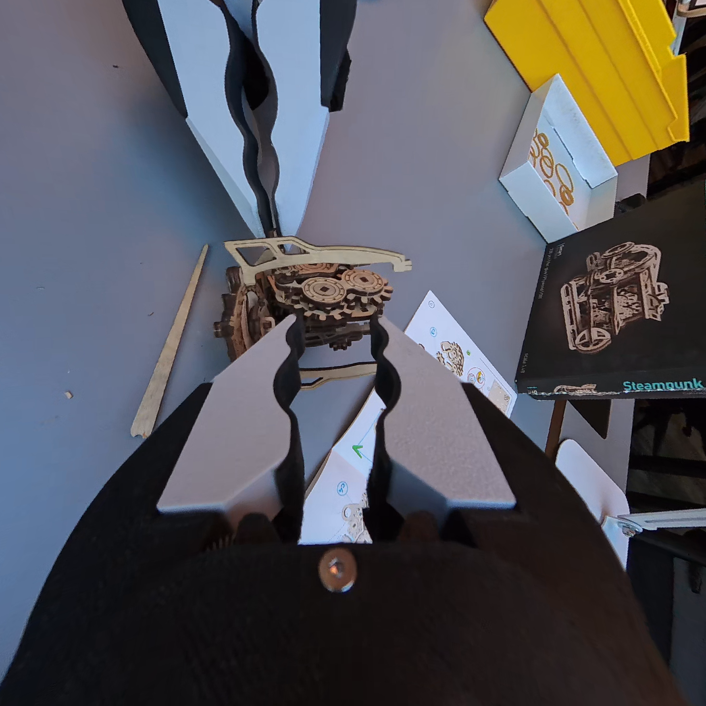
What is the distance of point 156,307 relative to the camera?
0.16 m

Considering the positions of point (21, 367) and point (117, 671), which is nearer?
point (117, 671)

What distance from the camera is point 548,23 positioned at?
36.0 cm

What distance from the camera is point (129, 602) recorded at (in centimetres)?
4.7

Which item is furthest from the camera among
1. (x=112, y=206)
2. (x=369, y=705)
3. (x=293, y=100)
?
(x=112, y=206)

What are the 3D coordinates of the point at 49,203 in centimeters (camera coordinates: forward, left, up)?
(14.2, 14.0, 6.9)

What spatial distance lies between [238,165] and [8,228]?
0.10 metres

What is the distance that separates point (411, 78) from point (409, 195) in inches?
4.86

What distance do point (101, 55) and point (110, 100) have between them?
0.081 feet

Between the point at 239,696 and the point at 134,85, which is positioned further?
the point at 134,85

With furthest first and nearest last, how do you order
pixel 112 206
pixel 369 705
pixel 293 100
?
pixel 112 206 > pixel 293 100 > pixel 369 705

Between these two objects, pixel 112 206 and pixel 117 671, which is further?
pixel 112 206

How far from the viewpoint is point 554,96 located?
1.361ft

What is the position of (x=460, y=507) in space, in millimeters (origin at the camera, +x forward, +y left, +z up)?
(65, -21, -30)

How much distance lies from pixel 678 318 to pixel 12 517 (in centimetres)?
39.5

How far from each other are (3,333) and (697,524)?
492mm

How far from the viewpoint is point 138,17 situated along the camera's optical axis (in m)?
0.12

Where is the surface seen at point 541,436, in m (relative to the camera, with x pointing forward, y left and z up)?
(0.334, -0.187, -0.082)

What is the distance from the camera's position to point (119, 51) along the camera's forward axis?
0.17 m

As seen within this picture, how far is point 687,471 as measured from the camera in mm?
1478

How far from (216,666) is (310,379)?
0.15 m

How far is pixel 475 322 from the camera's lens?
0.985ft

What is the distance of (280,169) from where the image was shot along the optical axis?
0.14m
